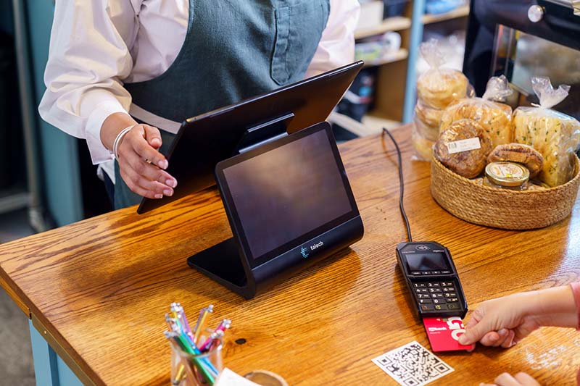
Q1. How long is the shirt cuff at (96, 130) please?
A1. 11 centimeters

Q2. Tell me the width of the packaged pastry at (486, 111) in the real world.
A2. 12 centimeters

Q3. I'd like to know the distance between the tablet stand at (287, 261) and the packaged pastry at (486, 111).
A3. 49 centimeters

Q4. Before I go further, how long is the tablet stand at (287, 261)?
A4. 30 centimeters

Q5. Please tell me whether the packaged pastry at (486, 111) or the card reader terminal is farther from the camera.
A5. the packaged pastry

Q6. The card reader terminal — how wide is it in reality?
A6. 8 centimeters

